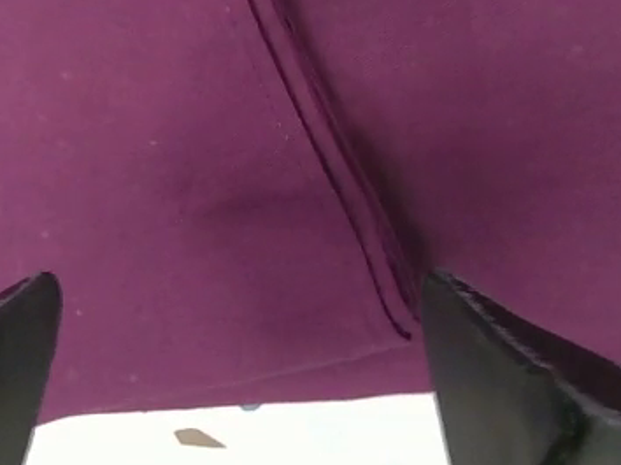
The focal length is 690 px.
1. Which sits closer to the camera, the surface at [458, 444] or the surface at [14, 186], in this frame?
The surface at [458, 444]
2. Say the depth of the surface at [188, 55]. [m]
0.160 meters
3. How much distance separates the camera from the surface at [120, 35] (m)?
0.161 meters
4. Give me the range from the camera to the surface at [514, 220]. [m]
0.178 meters
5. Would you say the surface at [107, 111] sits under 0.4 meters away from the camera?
Yes
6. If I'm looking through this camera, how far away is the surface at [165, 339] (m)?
0.204 meters
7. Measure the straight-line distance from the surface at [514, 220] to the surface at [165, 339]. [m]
0.104 meters
